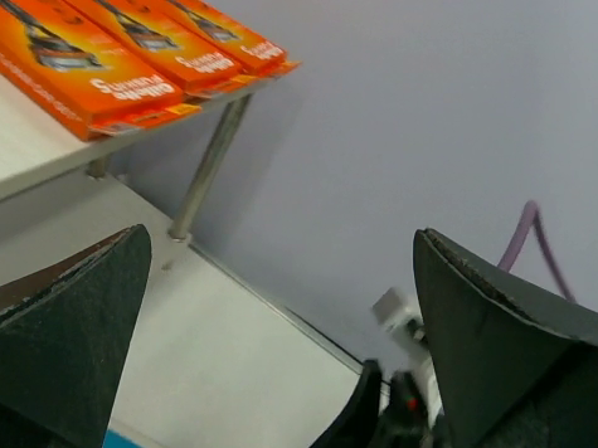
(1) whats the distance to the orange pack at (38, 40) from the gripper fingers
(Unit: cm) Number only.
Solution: 32
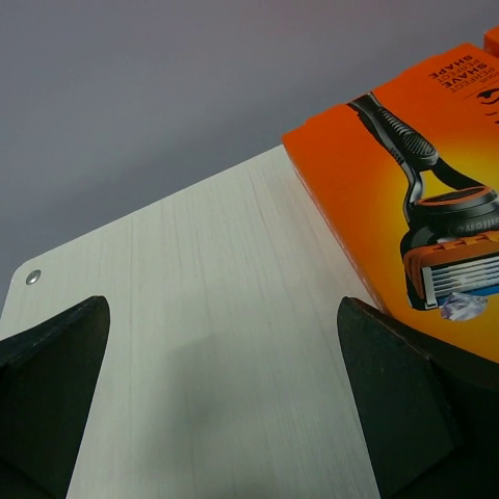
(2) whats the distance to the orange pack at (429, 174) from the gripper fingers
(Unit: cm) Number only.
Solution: 9
